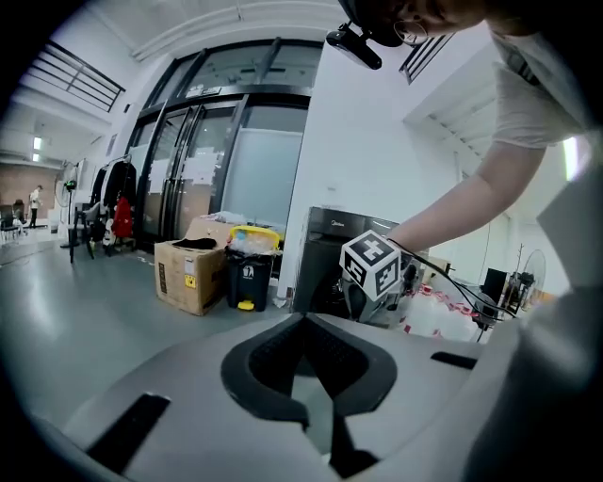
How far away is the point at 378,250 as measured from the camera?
18.9 centimetres

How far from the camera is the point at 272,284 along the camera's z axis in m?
1.67

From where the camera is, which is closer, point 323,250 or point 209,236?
point 323,250

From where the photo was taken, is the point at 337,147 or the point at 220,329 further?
the point at 337,147

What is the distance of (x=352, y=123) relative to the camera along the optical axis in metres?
1.30

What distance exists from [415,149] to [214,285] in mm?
2740

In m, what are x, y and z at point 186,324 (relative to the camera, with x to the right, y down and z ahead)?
(-0.807, 0.569, 0.741)

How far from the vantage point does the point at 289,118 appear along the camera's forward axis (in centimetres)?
162.9

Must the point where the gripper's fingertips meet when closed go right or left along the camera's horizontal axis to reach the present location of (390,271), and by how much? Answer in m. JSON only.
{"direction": "right", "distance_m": 0.115}

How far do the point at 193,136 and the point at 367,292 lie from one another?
2775 millimetres

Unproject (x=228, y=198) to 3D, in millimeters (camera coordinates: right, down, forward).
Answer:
(-965, -581, 1688)

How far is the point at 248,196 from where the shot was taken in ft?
5.57

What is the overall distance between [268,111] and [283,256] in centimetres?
209.1

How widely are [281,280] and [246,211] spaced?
0.97m

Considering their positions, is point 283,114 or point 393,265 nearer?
point 393,265

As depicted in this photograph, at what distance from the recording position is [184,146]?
149.9 cm

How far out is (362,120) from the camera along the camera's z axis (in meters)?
1.30

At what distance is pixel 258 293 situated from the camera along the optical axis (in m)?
1.13

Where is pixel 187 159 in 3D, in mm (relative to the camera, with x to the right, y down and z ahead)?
(-1686, -1216, 1562)

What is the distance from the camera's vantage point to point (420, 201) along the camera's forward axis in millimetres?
1454

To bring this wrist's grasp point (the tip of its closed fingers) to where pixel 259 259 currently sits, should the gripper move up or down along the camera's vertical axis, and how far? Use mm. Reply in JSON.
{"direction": "down", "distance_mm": 74}

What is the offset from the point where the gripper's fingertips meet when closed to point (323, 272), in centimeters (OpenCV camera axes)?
(7.4, 6.4, 43.3)

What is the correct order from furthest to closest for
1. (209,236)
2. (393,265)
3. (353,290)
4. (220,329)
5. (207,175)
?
(207,175)
(209,236)
(220,329)
(353,290)
(393,265)

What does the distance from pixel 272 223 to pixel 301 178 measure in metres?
0.67

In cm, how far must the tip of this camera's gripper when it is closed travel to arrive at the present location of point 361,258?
11.1

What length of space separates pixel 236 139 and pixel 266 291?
6.440 ft

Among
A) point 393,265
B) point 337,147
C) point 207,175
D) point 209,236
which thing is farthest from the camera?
point 207,175
